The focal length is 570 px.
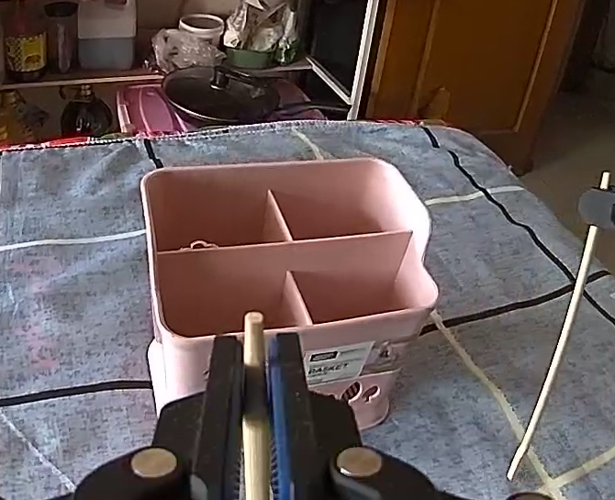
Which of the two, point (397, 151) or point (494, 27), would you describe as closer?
point (397, 151)

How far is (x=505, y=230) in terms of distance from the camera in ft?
1.788

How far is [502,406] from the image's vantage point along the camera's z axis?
0.377m

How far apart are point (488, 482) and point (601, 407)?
0.124 metres

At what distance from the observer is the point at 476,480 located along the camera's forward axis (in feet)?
1.088

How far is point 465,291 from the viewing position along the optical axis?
469 millimetres

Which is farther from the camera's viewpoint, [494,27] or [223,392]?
[494,27]

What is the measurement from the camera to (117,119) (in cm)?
152.2

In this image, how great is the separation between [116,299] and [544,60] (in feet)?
6.036

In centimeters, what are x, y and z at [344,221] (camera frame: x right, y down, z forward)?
(2.3, -1.7, 35.2)

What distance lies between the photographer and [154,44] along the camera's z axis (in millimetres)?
1448

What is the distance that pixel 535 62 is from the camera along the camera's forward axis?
5.849 ft

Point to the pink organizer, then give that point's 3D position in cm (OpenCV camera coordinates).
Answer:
(283,259), at (-1.3, 0.5, 30.1)

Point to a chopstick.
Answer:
[255, 493]

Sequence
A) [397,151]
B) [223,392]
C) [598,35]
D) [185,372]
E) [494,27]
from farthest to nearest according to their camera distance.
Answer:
[598,35] → [494,27] → [397,151] → [185,372] → [223,392]

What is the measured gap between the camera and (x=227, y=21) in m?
1.588

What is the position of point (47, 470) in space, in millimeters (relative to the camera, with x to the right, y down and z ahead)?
(-148, 132, 288)

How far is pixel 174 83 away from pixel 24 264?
3.515 feet

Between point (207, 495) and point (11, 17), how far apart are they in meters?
1.510
